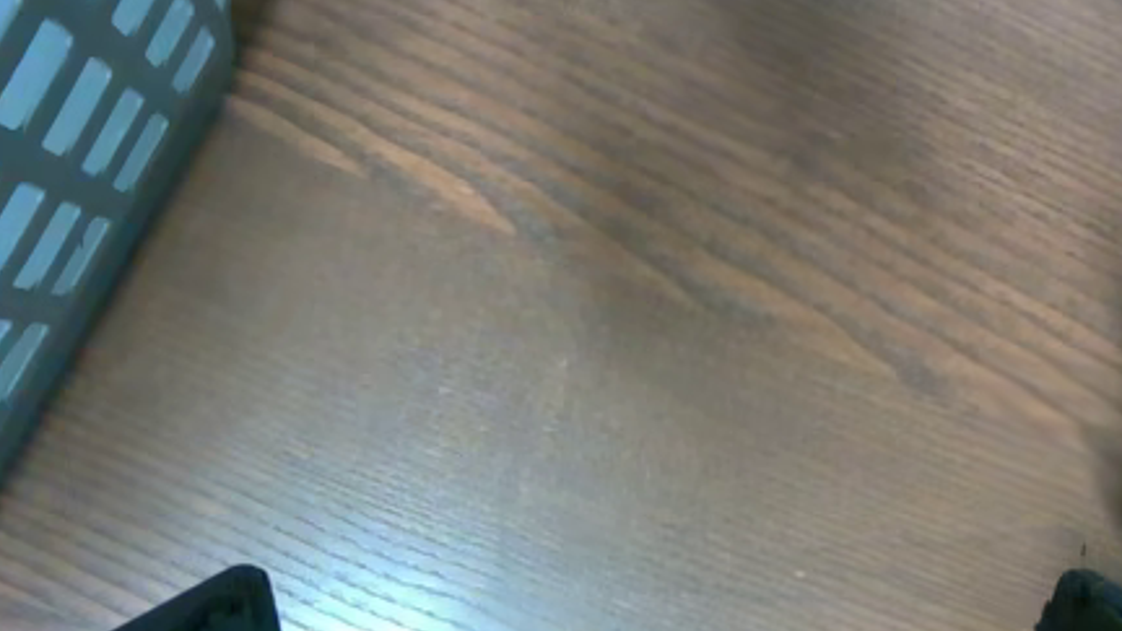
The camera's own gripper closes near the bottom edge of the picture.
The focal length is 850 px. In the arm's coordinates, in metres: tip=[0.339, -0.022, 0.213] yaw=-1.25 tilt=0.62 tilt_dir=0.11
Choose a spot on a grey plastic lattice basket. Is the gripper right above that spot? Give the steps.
Grey plastic lattice basket: pixel (27, 29)
Where the gripper would land: (561, 498)
Gap right in the picture ≈ -0.133 m
Gap up in the picture ≈ 0.115 m
Picture right, in the arm's axes = (cos(yaw), sin(yaw)) = (cos(-1.25), sin(-1.25)) = (0.315, -0.949)
Picture up, in the arm's axes = (-sin(yaw), cos(yaw)) = (0.949, 0.315)
Move = gap right * picture right + gap up * picture up = -0.133 * (0.315, -0.949) + 0.115 * (0.949, 0.315) = (0.067, 0.162) m
Goal = tip + move = (0.339, -0.022) + (0.067, 0.162) = (0.406, 0.140) m
Distance to move = sqrt(0.067^2 + 0.162^2) = 0.175 m
Lined up (within 0.02 m)? 0.175 >= 0.02, so no
